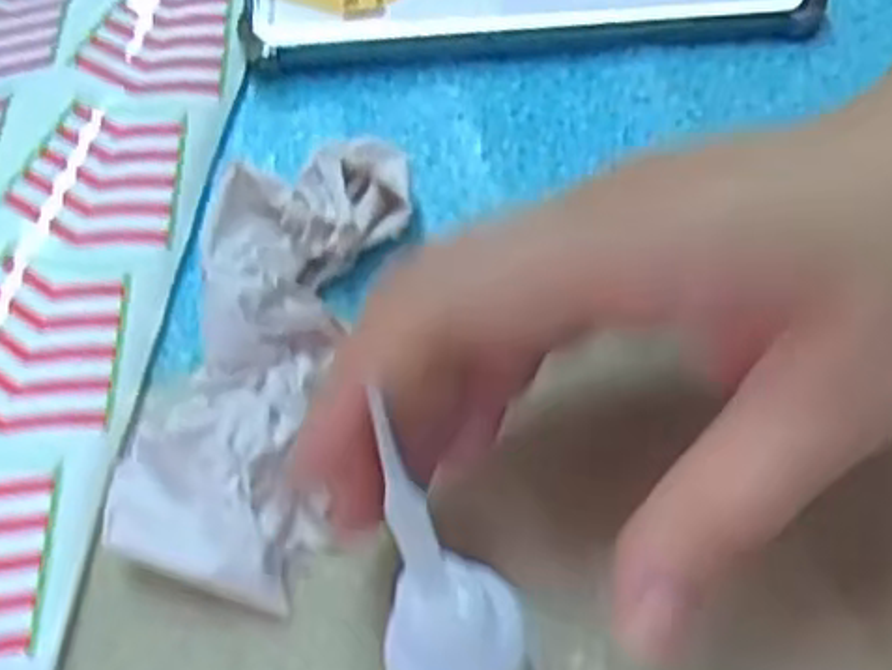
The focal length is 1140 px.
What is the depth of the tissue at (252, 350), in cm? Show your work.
Edges: (348, 141), (189, 587)
Real size ~ 11.1 cm
Apparent size = sqrt((348 - 189)**2 + (587 - 141)**2) = 473 px
Distance = focal length * real size / apparent size = 1140 * 11.1 / 473 = 26.8 cm
